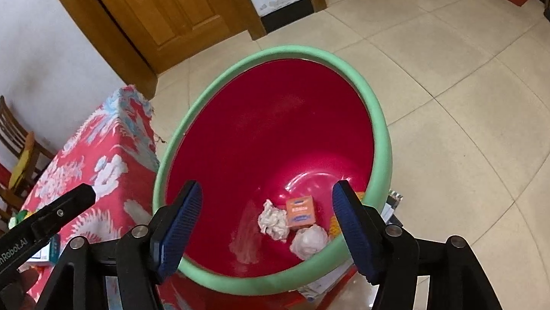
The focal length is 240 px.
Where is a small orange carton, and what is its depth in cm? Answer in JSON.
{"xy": [300, 213], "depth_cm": 35.4}
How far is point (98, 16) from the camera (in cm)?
111.5
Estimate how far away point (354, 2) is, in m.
1.34
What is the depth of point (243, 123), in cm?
32.9
